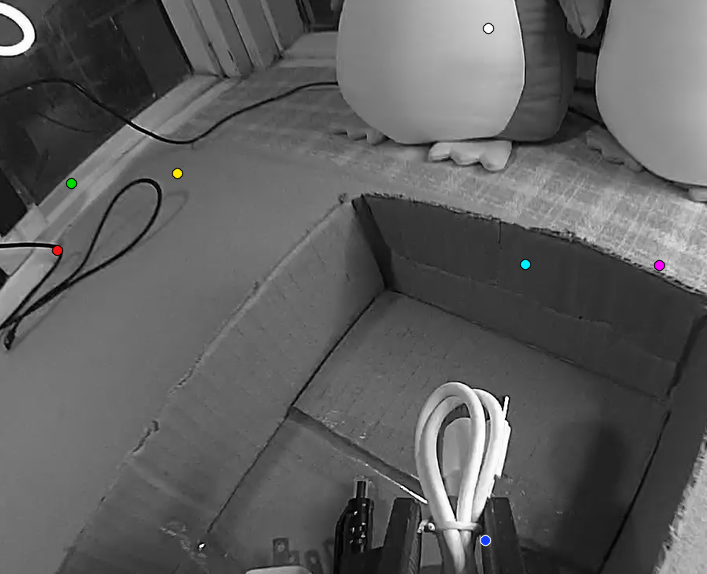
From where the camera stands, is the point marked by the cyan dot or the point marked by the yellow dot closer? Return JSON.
{"estimate": "point marked by the cyan dot"}
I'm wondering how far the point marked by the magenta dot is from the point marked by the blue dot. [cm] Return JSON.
{"estimate_cm": 19.9}
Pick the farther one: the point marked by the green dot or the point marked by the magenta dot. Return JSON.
{"estimate": "point marked by the green dot"}
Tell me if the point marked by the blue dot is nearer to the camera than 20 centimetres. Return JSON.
{"estimate": true}
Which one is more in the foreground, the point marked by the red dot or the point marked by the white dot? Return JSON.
{"estimate": "point marked by the white dot"}
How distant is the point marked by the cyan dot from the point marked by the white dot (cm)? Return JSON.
{"estimate_cm": 16.9}
